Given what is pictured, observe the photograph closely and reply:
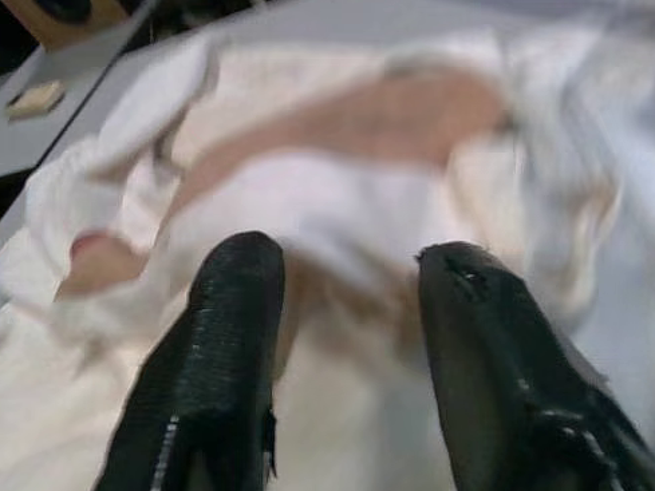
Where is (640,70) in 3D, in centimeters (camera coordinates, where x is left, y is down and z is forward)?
(-15.8, -8.9, 27.5)

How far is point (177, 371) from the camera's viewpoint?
63 millimetres

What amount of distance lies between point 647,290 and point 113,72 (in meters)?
0.715

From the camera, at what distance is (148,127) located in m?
0.358

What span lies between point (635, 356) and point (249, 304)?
5.05 inches

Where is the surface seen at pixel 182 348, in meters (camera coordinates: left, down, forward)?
(0.018, 0.012, 0.066)

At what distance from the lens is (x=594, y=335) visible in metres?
0.159

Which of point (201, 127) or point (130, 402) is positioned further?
point (201, 127)

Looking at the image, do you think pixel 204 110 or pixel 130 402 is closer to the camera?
pixel 130 402

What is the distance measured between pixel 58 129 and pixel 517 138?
2.107ft

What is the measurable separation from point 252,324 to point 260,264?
15 mm

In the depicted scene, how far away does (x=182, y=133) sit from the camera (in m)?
0.341

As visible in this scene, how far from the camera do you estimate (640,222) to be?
16.8cm

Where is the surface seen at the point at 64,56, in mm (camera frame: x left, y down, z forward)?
(417, -300, 828)

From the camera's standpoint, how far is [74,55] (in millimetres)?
814

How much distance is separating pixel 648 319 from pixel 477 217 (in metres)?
0.054

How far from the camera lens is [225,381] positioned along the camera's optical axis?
0.205ft

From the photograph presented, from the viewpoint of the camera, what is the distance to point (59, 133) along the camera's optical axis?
0.667 metres

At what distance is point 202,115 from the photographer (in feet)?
1.125
